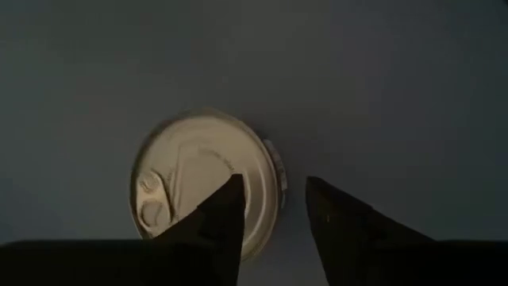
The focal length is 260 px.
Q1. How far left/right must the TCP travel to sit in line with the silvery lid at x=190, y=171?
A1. left 4.5 cm

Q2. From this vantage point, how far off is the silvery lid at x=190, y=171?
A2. 13.8 cm

